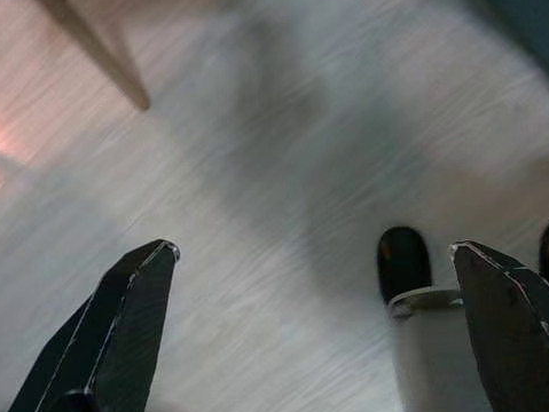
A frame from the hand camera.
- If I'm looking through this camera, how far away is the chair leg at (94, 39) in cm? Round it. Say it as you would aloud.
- Fifty-two centimetres.
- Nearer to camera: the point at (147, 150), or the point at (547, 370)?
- The point at (547, 370).
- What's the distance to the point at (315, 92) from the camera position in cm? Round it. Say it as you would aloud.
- Sixty-four centimetres.
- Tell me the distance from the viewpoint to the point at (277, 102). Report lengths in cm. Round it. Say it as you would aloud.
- Sixty-five centimetres.
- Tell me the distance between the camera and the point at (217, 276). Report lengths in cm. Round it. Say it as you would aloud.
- Sixty-eight centimetres.
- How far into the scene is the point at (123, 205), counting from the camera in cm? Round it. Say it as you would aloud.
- Sixty-nine centimetres.
